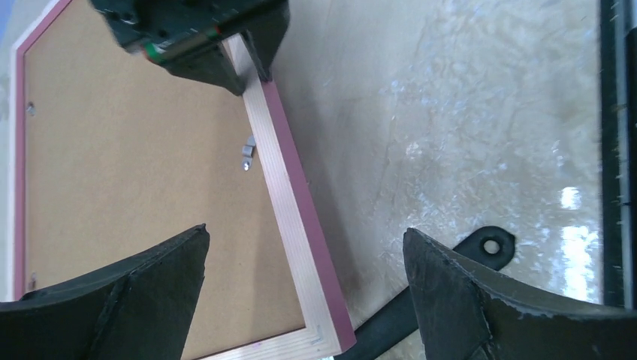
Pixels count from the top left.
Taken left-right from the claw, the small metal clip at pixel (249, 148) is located 3.9 centimetres to the left.
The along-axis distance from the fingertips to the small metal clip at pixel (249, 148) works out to 7.2 centimetres.
